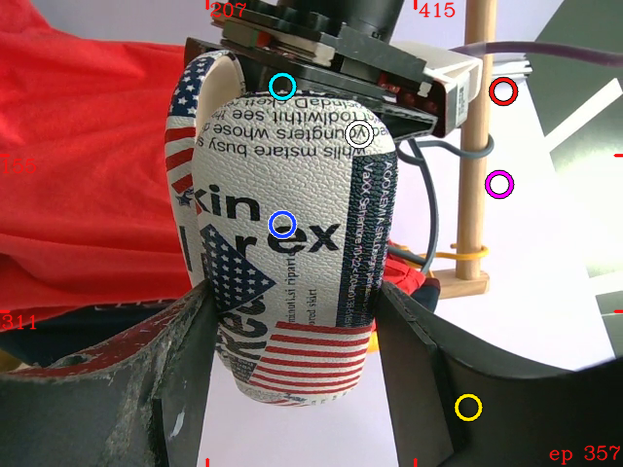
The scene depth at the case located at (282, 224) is 4.2 inches.
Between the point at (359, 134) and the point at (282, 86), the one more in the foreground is the point at (359, 134).
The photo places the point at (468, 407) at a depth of 2.6 inches.
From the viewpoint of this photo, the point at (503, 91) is 32.6 inches away.
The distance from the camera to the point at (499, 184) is 30.3 inches.
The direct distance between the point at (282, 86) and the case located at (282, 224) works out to 2.3 inches.
